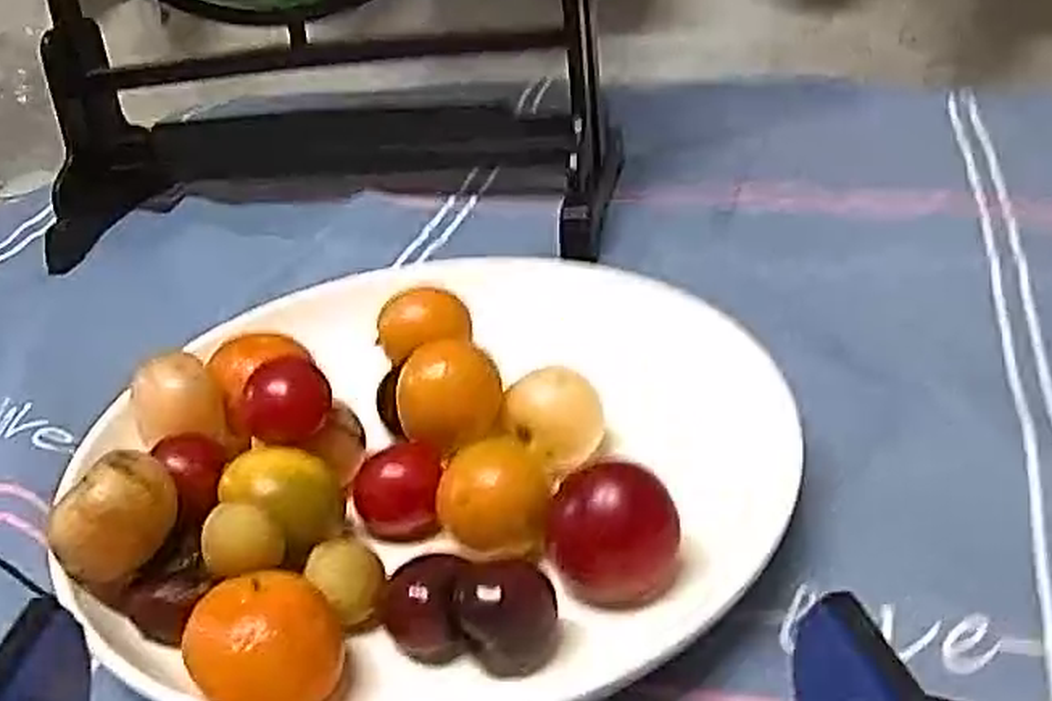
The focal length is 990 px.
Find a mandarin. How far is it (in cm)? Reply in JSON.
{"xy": [263, 640], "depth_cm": 24.9}
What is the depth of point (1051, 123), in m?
0.52
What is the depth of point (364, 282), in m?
0.44
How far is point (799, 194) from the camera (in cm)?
50.2
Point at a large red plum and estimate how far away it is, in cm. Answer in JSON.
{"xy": [611, 532], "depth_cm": 27.3}
